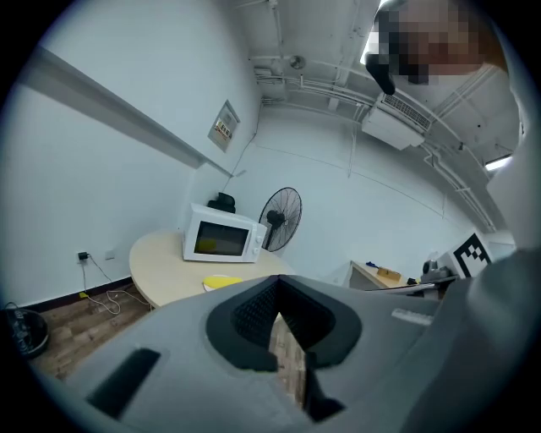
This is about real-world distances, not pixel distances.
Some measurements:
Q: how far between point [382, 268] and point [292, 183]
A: approximately 1.77 metres
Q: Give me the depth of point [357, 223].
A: approximately 1.83 metres
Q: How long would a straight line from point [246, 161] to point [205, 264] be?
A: approximately 1.89 metres
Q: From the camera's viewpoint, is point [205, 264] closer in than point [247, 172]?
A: yes
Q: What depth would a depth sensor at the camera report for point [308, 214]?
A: approximately 1.93 metres
